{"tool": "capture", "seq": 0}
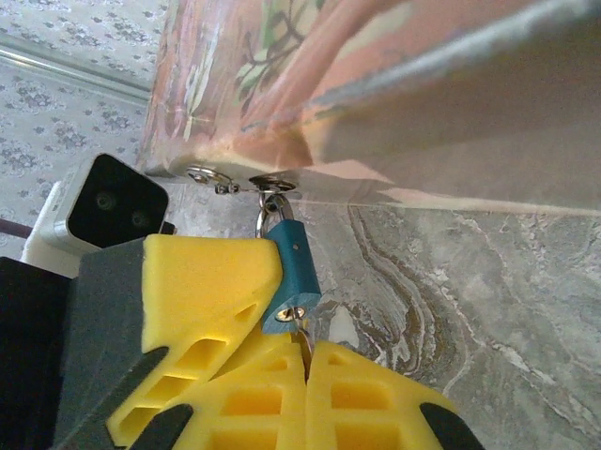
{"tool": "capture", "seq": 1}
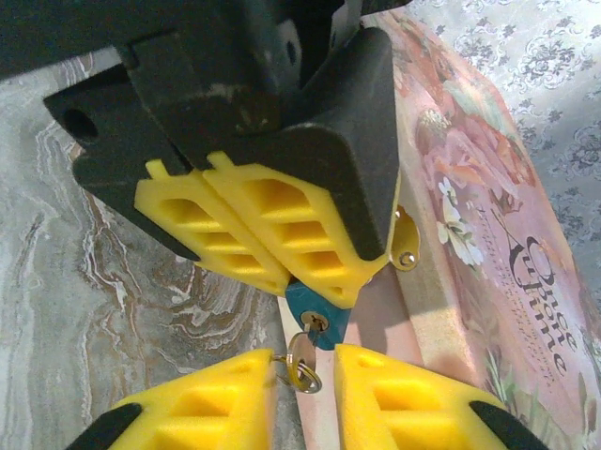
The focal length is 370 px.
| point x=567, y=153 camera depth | 0.38 metres |
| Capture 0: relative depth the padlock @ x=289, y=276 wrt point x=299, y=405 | 0.03 metres |
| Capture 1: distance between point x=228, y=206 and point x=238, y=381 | 0.03 metres |
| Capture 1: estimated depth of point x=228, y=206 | 0.07 metres |
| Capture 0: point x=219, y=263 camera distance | 0.09 metres |
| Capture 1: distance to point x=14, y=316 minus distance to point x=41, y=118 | -0.03 metres |
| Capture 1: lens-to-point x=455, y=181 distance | 0.15 metres |
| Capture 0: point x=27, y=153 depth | 0.59 metres |
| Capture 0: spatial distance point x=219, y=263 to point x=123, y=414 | 0.04 metres |
